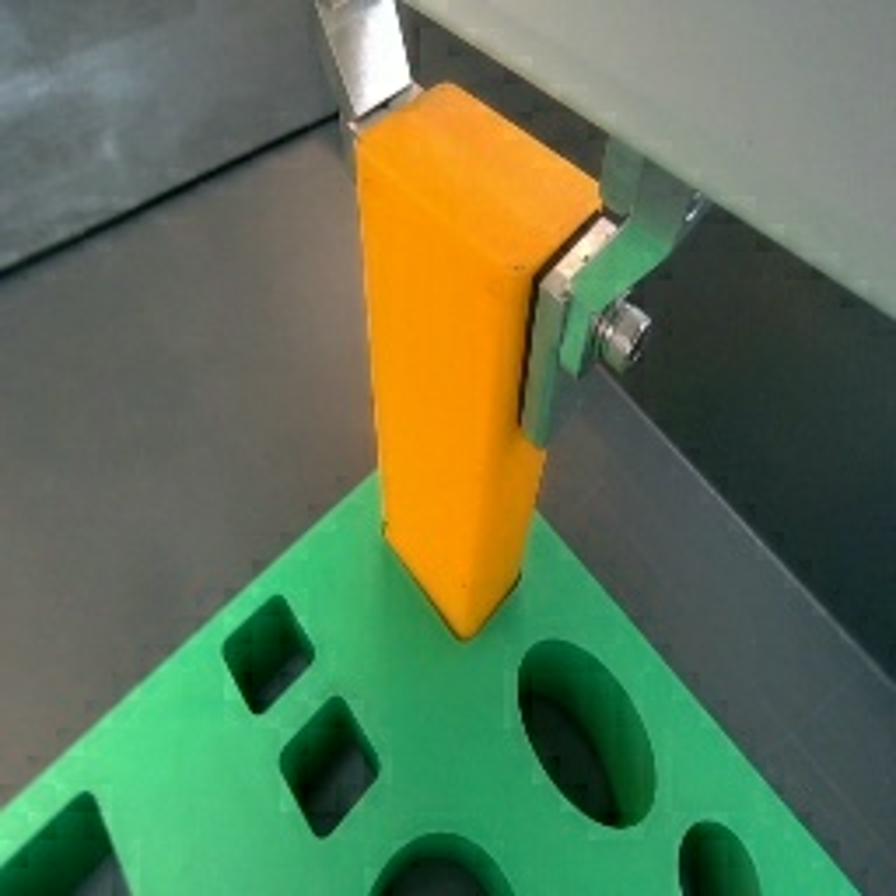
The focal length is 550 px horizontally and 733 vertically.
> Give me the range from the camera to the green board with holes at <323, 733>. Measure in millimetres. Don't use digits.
Two hundred ten millimetres
